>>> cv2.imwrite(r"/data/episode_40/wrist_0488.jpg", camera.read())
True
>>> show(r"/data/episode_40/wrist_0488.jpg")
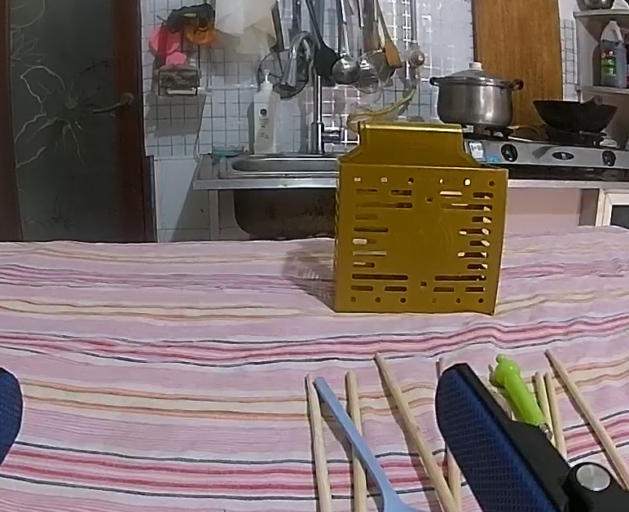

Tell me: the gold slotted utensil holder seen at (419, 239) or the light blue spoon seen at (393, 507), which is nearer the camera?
the light blue spoon
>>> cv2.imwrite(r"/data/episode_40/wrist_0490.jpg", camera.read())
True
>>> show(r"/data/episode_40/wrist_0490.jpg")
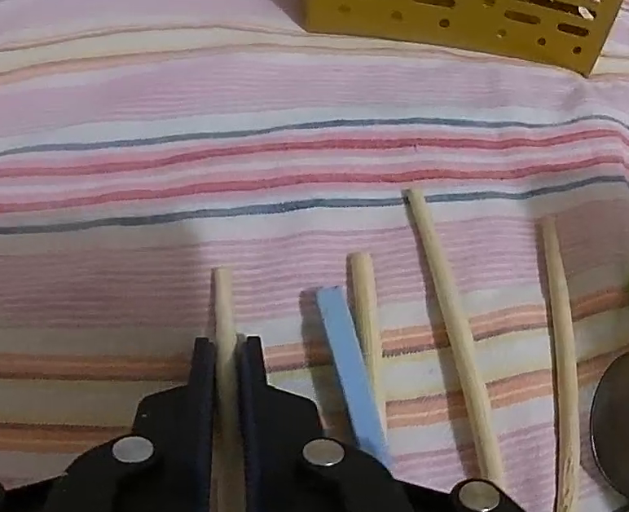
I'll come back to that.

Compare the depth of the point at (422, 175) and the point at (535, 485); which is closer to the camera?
the point at (535, 485)
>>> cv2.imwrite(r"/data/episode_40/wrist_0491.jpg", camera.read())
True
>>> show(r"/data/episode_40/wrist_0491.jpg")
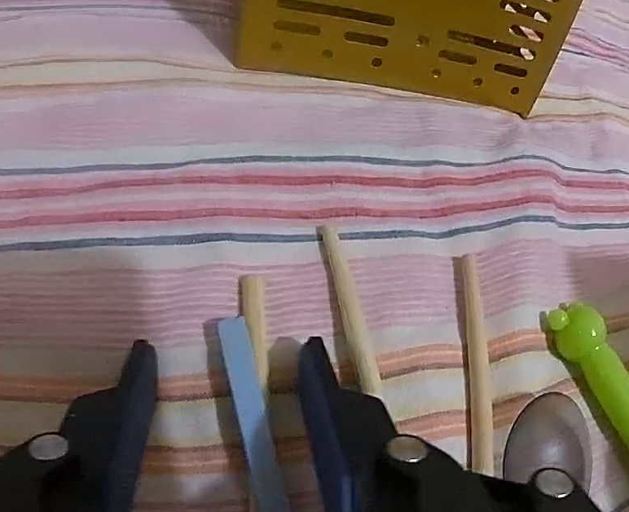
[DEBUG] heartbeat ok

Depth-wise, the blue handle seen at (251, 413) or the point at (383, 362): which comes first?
the blue handle seen at (251, 413)
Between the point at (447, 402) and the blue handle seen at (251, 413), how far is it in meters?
0.05 m
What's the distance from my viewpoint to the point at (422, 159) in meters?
0.19 m
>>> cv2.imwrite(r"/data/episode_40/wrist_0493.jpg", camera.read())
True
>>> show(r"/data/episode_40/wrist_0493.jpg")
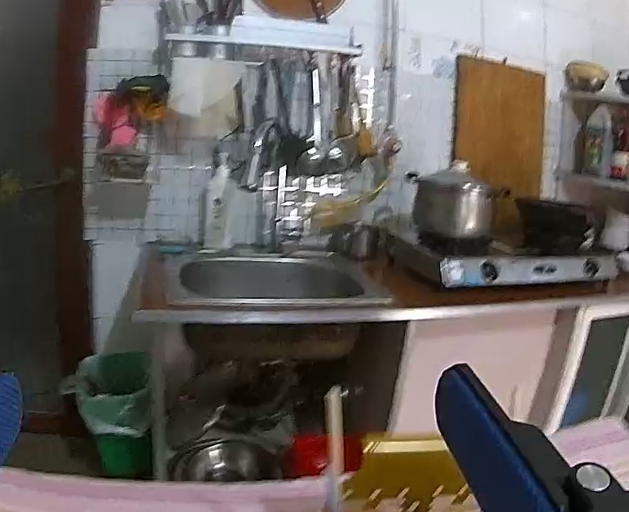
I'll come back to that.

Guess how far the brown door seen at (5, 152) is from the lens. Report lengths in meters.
1.33 m
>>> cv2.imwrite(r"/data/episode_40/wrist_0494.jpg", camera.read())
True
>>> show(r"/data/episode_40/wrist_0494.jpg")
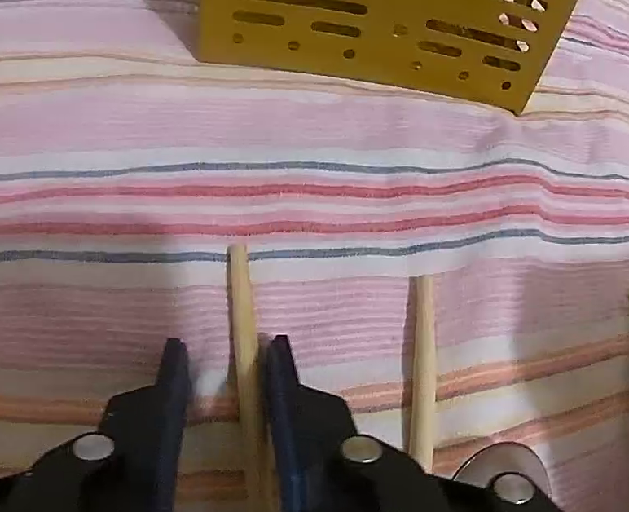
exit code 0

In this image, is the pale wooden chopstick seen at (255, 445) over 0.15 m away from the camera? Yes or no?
no
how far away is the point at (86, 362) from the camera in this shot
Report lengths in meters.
0.12 m
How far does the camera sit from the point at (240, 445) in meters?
0.11 m
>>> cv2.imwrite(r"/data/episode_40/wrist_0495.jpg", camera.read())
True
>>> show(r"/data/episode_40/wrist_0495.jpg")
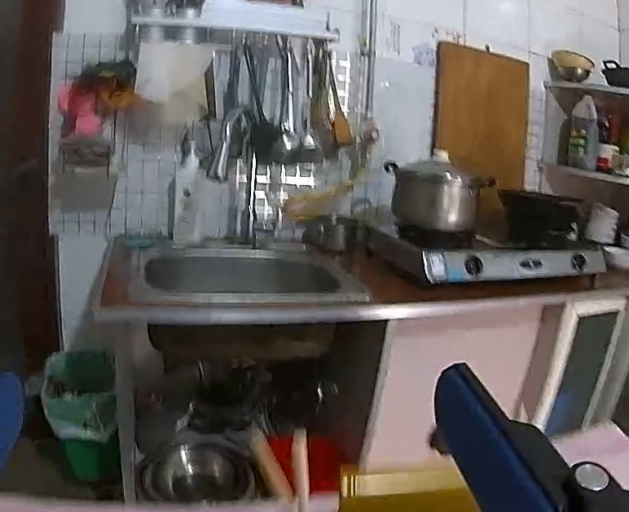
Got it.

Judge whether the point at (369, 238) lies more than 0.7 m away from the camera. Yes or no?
yes
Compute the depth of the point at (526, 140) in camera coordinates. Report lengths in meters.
1.78 m
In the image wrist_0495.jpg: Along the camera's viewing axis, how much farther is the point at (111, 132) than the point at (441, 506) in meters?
1.03 m
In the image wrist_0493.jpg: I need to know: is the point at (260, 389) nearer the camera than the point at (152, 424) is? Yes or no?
no
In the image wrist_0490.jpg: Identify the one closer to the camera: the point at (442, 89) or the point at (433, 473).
the point at (433, 473)
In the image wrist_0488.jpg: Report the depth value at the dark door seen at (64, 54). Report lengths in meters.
1.52 m
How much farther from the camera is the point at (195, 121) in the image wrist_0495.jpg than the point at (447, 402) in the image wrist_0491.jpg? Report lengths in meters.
1.21 m
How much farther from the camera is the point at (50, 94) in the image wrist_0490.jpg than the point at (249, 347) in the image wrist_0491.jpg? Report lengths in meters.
0.03 m
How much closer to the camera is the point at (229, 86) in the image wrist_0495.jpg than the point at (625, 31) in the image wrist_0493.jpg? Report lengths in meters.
0.53 m
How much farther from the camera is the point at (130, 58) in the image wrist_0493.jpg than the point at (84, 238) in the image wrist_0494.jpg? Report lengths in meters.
1.22 m
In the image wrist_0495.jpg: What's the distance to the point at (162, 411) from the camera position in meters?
1.36 m
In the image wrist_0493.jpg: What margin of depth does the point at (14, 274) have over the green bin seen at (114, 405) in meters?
0.22 m
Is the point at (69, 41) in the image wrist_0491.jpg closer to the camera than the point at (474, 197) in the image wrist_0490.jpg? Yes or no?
no
